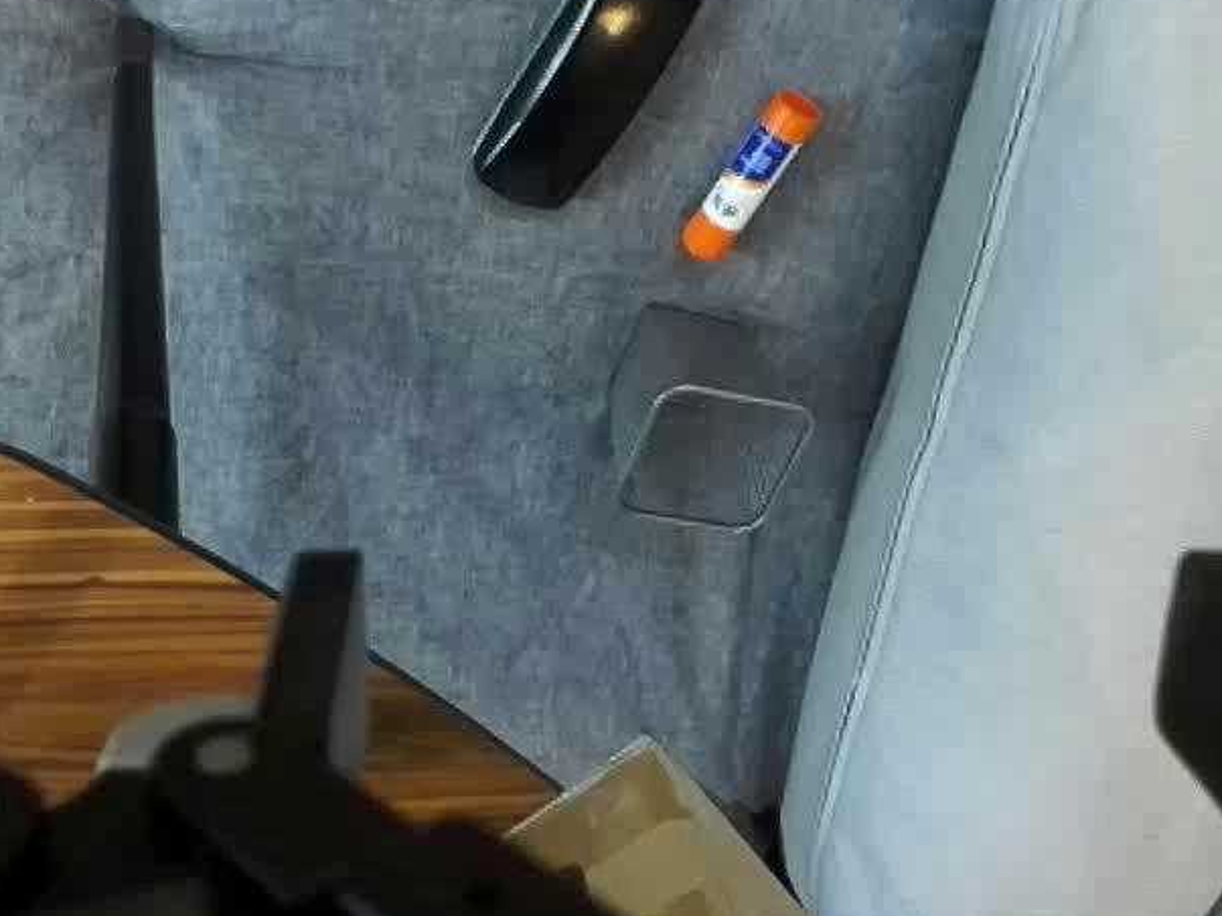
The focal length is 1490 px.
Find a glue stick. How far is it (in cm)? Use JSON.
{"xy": [789, 118], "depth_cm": 78.2}
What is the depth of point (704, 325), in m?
0.860
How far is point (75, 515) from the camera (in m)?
0.349
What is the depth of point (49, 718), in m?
0.375
